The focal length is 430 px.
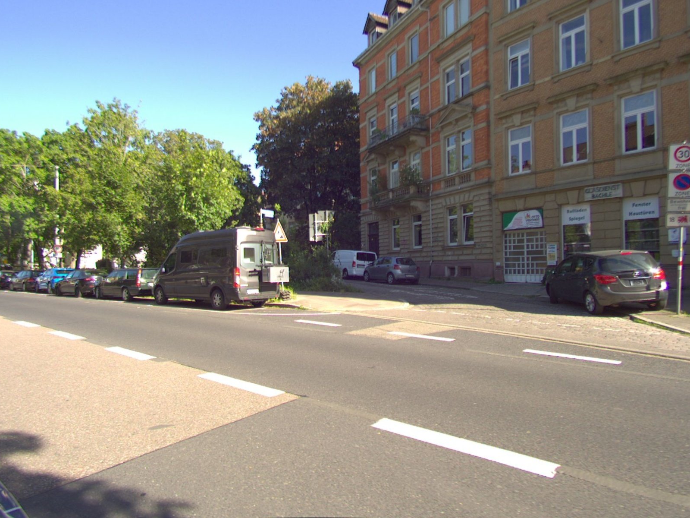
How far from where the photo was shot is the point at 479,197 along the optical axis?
22.0m

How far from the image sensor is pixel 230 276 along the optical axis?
13.7 m

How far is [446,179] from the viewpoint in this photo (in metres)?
24.3

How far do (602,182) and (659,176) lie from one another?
179 cm

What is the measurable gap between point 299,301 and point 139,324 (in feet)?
20.4

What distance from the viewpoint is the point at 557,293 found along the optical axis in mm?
14089

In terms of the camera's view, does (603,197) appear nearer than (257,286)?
No

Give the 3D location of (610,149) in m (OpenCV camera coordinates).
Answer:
(10.38, -4.19, 17.57)

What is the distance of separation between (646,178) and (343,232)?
73.0 feet

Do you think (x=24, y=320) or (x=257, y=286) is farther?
(x=257, y=286)

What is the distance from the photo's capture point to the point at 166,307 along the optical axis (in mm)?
13716

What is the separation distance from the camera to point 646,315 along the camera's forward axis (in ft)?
34.9

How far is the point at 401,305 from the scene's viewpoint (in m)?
13.5

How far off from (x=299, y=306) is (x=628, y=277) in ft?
29.7

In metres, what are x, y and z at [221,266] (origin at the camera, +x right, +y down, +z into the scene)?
(-4.07, 0.23, 13.94)

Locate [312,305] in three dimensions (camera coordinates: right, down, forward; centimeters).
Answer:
(-109, 150, 1423)

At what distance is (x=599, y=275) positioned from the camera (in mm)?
11410

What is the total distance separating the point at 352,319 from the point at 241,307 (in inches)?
180

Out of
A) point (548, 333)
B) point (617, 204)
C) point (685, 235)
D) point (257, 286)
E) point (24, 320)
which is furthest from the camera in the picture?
point (617, 204)

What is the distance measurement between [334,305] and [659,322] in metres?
8.28

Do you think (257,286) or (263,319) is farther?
(257,286)

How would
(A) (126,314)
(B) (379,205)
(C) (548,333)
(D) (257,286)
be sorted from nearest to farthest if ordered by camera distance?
1. (C) (548,333)
2. (A) (126,314)
3. (D) (257,286)
4. (B) (379,205)

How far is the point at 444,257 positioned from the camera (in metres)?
24.5
